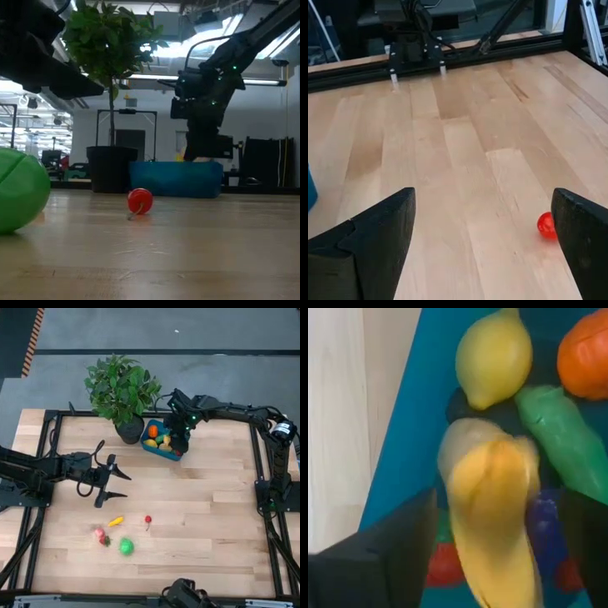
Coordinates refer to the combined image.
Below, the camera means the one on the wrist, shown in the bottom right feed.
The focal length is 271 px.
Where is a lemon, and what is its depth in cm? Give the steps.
Location: (494, 358)
Endpoints: (456, 376), (530, 341)
Apparent size = sqrt((530 - 456)**2 + (376 - 341)**2) = 82 px
Physical size ~ 4.4 cm
Depth = focal length * physical size / apparent size = 271 * 4.4 / 82 = 14.5 cm
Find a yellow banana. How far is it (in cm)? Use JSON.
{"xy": [491, 508], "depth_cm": 10.0}
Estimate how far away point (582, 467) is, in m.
0.141
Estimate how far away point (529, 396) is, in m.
0.155
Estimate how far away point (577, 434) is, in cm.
14.5
